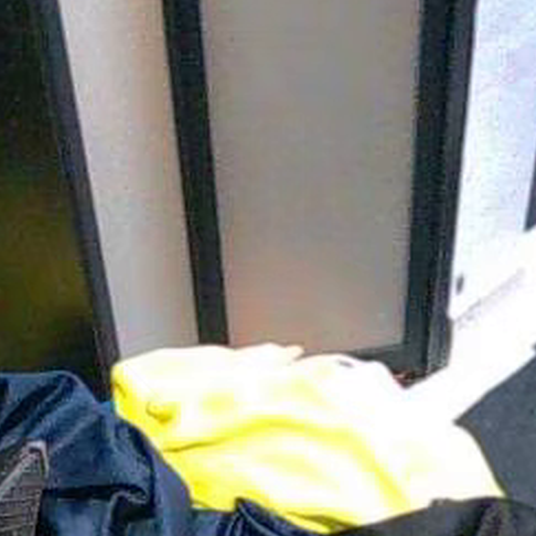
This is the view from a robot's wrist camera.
Question: Can u tell how long the yellow garment is
Answer: about 201 millimetres

Question: Depth to the yellow garment, please.
Answer: about 434 millimetres

